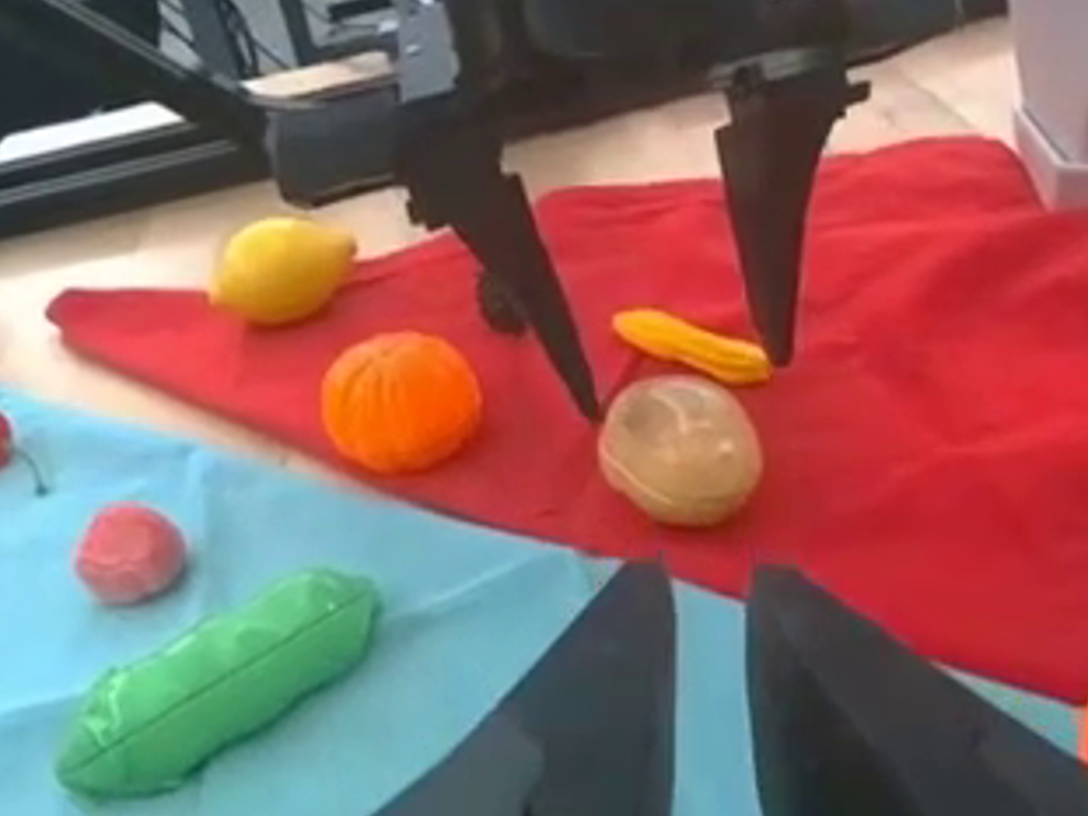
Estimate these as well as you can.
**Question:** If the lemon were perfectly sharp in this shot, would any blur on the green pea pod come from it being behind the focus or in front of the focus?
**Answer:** in front of the focus

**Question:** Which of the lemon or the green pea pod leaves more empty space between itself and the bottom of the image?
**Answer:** the lemon

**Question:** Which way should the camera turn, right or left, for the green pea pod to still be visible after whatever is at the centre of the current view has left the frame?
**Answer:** left

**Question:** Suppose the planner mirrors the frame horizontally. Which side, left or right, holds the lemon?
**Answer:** right

